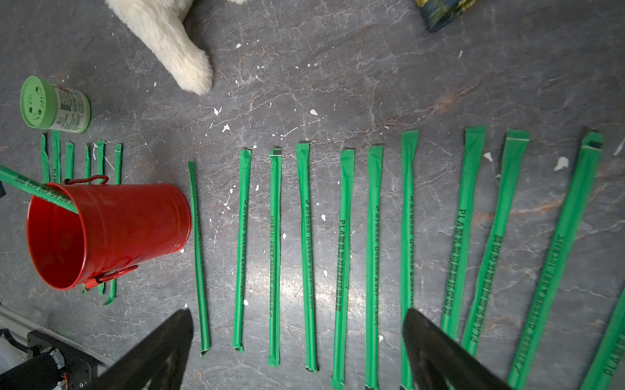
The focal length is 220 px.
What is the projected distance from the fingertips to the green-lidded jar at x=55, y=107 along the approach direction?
About 26.2 cm along the axis.
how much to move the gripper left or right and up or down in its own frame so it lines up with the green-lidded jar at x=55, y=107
The sideways and vertical offset from the gripper's axis to the green-lidded jar at x=55, y=107 is 35.0 cm to the left and 5.4 cm up.
